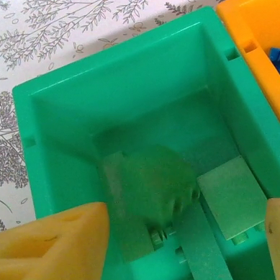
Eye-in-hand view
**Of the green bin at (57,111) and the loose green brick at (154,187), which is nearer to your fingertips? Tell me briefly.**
The nearer one: the loose green brick.

